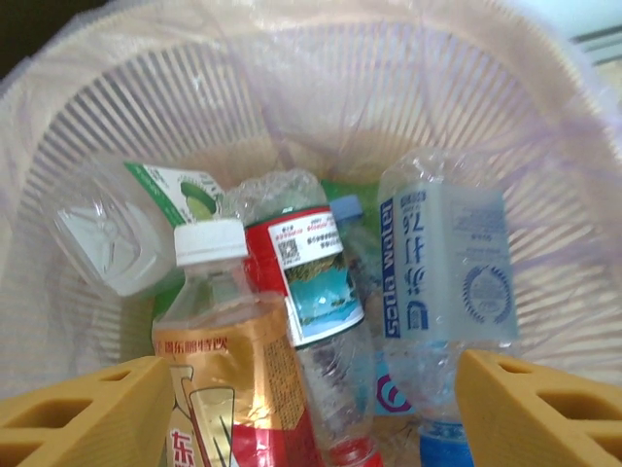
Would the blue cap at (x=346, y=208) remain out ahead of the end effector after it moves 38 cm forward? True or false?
false
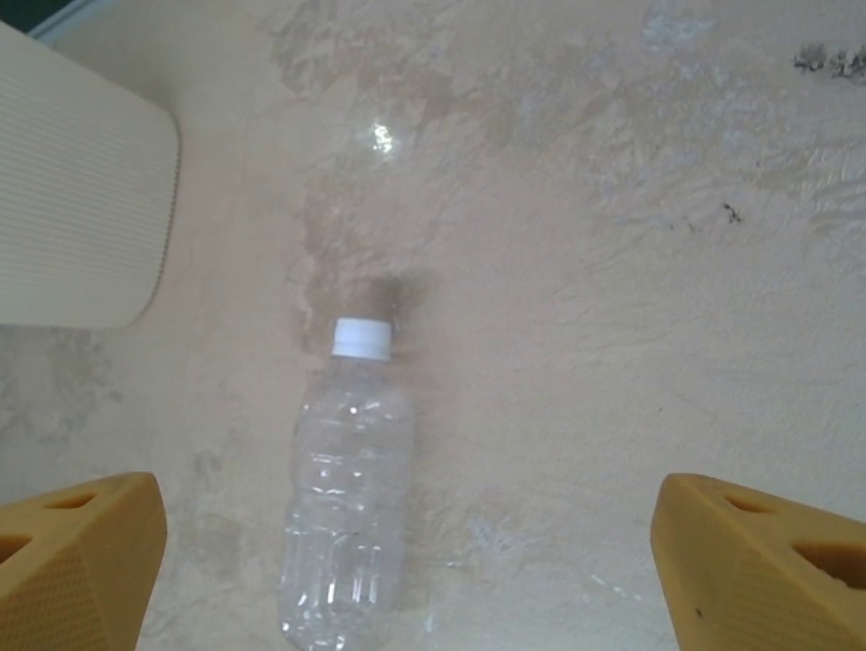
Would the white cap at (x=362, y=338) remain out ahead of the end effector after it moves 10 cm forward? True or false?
true
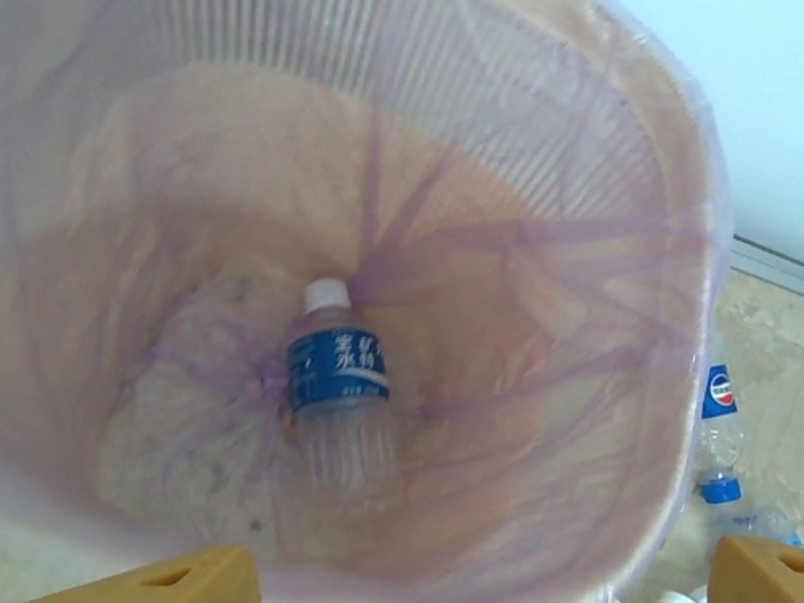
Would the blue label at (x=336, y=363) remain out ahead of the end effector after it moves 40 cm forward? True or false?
false
